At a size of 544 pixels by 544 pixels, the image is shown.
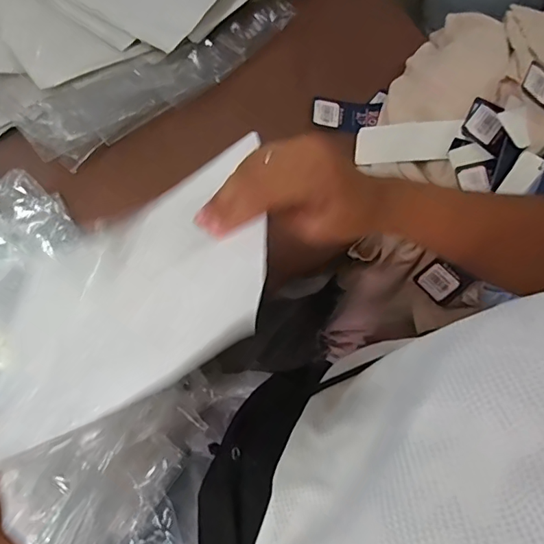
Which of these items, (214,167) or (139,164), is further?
(139,164)

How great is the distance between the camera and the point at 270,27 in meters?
0.630

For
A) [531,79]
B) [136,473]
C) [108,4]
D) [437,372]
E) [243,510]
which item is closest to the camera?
[437,372]

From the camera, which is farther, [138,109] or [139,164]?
[139,164]

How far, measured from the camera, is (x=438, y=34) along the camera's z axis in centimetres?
66.4

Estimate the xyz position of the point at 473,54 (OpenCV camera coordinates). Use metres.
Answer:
(0.243, -0.266, 0.587)

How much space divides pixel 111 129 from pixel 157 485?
1.297 ft

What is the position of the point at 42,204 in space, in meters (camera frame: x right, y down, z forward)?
(-0.267, -0.079, 0.515)

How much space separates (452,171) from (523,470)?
1.364ft

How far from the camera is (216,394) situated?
514mm

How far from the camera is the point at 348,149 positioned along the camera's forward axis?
599mm

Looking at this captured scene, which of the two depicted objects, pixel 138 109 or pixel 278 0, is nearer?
pixel 138 109

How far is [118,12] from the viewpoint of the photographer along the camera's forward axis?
1.887 feet

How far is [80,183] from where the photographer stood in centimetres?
59.5

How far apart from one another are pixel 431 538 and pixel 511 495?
0.035 m

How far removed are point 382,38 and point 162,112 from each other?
32.9 centimetres

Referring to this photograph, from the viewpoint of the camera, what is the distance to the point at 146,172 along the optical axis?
628mm

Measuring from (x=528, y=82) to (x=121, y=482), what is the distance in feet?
1.934

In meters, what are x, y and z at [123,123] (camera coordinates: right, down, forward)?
(-0.180, -0.179, 0.541)

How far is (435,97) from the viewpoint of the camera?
1.891ft

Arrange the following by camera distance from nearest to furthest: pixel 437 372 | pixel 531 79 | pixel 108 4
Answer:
pixel 437 372, pixel 531 79, pixel 108 4

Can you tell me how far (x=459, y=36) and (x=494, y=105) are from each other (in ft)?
0.405

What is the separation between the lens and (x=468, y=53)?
0.588 m
